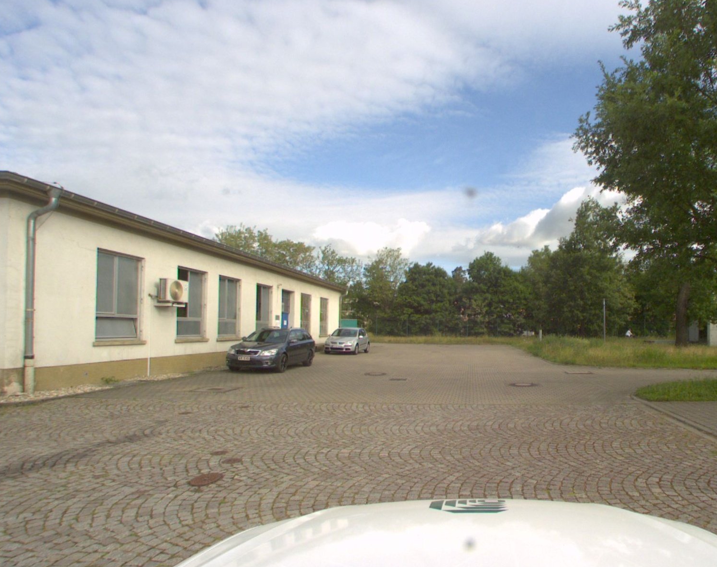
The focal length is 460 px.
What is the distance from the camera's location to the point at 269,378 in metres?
14.6

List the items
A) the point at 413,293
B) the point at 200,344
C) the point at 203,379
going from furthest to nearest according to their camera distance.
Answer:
the point at 413,293
the point at 200,344
the point at 203,379

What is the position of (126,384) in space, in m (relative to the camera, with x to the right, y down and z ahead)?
(-5.35, 2.46, 12.48)

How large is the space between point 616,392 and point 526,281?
163ft

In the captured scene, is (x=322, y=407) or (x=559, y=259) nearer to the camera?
(x=322, y=407)

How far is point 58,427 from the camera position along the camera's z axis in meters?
7.91

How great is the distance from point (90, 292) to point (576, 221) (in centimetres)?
1221

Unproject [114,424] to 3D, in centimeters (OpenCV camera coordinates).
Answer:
(-364, 219, 805)

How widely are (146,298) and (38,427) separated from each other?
6934 mm

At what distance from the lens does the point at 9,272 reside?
10863 mm

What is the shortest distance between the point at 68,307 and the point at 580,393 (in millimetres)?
11745

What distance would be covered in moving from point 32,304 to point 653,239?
13122 mm

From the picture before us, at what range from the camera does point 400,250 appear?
6114 centimetres

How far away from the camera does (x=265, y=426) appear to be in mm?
7300

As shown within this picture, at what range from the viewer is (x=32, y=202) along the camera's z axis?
11.4 m

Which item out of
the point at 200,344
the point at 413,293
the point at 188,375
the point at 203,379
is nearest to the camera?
the point at 203,379

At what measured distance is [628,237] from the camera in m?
9.29

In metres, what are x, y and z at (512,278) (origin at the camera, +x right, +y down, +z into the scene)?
(19.84, -0.79, 57.06)

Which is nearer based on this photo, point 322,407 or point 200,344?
point 322,407

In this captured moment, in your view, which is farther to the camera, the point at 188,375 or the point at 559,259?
the point at 559,259

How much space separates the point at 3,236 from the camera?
431 inches

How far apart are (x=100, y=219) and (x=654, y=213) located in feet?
45.3

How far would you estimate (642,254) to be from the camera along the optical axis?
31.1 feet
